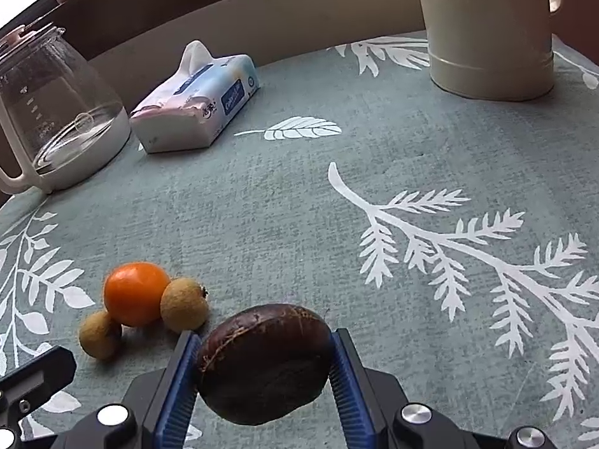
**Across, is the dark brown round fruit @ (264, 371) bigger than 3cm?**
Yes.

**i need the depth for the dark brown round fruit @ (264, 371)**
0.100m, roughly.

